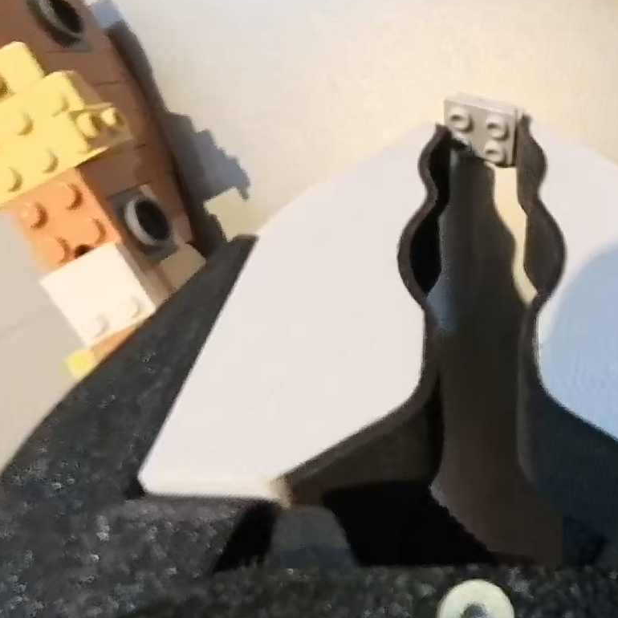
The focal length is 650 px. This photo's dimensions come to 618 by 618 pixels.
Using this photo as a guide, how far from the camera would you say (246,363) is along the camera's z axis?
82mm

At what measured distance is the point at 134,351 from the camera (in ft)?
0.284

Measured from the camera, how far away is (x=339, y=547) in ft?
0.207

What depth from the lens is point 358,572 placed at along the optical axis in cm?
5.8
